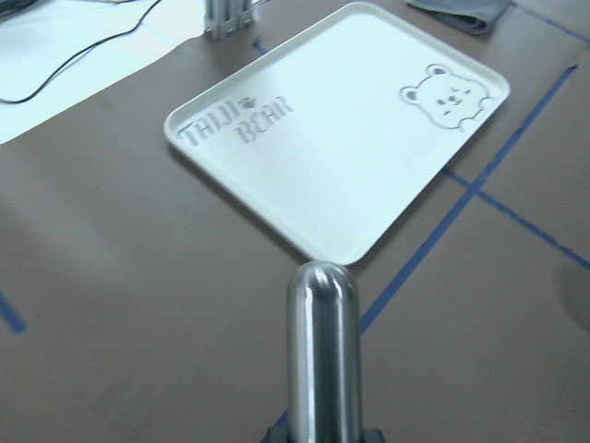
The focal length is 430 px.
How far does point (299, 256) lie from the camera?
40.6cm

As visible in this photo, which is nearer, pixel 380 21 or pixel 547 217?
pixel 547 217

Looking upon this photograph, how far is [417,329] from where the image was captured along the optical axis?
14.84 inches

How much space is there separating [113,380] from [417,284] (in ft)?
0.891

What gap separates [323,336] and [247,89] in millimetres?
455

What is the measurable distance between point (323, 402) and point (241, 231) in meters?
0.310

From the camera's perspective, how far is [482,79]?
58.2 centimetres

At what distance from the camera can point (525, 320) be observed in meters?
0.392

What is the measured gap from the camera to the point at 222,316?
36.7 centimetres

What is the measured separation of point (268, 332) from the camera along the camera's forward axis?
1.192 feet

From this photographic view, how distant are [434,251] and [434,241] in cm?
1.2

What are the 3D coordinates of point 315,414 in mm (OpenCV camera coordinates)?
(5, 51, 115)

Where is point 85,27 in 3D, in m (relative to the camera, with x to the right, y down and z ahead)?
(-0.360, -0.337, 0.731)

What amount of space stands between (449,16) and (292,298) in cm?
66.1

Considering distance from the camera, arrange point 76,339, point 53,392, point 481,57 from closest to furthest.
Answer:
point 53,392
point 76,339
point 481,57

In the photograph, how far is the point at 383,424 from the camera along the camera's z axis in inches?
13.06

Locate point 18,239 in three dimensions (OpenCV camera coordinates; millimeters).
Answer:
(-252, 14, 390)

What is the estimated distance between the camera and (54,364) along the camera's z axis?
334 millimetres

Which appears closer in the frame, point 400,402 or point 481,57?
point 400,402

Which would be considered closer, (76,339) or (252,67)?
(76,339)

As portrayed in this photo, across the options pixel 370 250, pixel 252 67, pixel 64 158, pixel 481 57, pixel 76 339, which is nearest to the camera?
pixel 76 339

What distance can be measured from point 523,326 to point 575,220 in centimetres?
15.6

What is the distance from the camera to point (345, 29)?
61.3 centimetres
